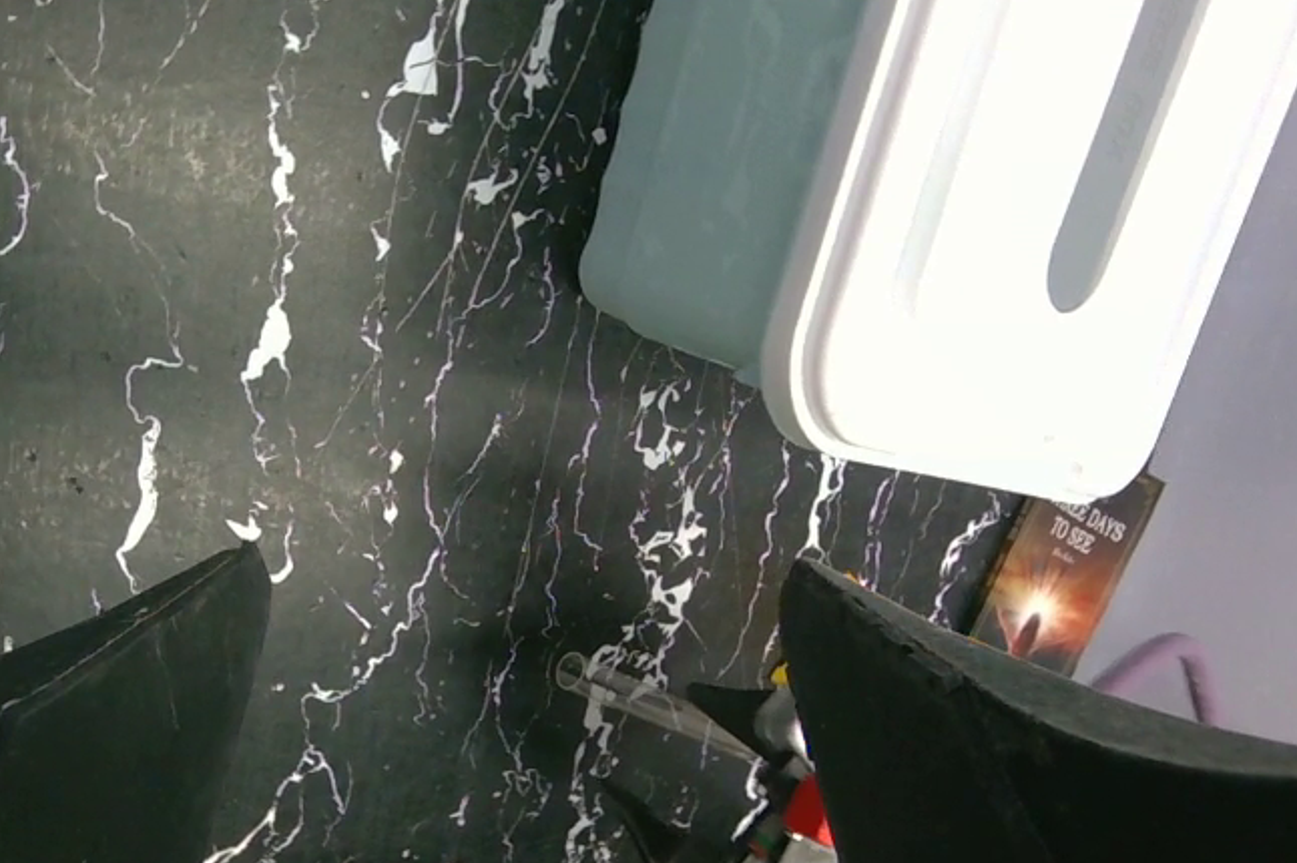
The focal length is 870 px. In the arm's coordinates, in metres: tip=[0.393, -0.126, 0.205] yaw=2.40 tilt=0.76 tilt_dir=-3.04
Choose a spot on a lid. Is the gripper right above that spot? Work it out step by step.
Lid: pixel (1063, 105)
Going straight down, the gripper lands at: (231, 360)
Gap right in the picture ≈ 0.199 m
Gap up in the picture ≈ 0.080 m
Picture right, in the arm's axes = (cos(yaw), sin(yaw)) = (cos(2.40), sin(2.40)) = (-0.737, 0.675)
Picture up, in the arm's axes = (-sin(yaw), cos(yaw)) = (-0.675, -0.737)
Move = gap right × picture right + gap up × picture up = 0.199 × (-0.737, 0.675) + 0.080 × (-0.675, -0.737) = (-0.201, 0.075) m
Goal = tip + move = (0.393, -0.126) + (-0.201, 0.075) = (0.192, -0.051) m
Distance to move = √((-0.201)² + 0.075²) = 0.215 m
Lined up (within 0.02 m)? 0.215 ≥ 0.02, so no
